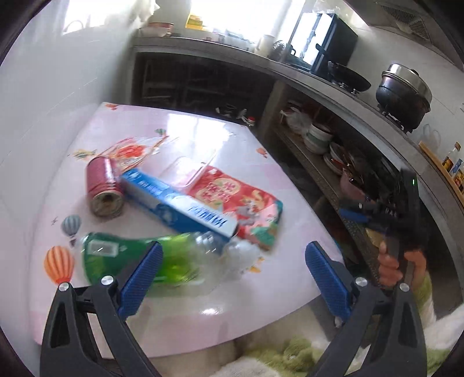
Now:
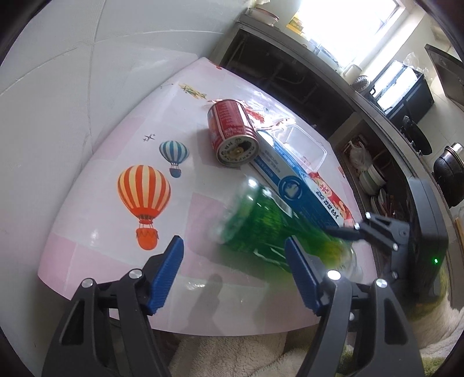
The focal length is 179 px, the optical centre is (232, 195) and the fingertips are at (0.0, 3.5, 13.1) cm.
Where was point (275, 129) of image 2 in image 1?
[148, 158]
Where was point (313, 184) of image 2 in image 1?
[186, 201]
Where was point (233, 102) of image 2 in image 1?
[96, 160]
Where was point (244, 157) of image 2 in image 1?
[117, 205]
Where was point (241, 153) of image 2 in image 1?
[111, 204]
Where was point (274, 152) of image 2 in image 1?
[138, 188]
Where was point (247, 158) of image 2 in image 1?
[122, 204]
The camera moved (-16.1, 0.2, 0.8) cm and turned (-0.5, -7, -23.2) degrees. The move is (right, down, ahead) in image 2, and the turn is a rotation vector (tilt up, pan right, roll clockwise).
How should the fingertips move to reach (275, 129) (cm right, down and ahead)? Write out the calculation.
In image 1: (148, 158)
Lens distortion: too large to triangulate
Depth ~ 30.9 cm
Right of the camera ~ 8.0 cm
Down from the camera ~ -12.2 cm
From the fingertips = (right, down, depth) - fingertips = (8.0, -12.2, 30.9) - (0.0, 3.5, 13.1) = (8.0, -15.7, 17.8) cm
Between the fingers? no
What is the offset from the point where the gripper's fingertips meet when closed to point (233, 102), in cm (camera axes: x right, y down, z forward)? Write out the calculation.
In image 1: (96, 160)
Lens distortion: too large to triangulate
Depth ~ 25.0 cm
Right of the camera ~ 0.2 cm
Down from the camera ~ -14.4 cm
From the fingertips = (right, down, depth) - fingertips = (0.2, -14.4, 25.0) - (0.0, 3.5, 13.1) = (0.2, -17.9, 11.9) cm
Between the fingers? no
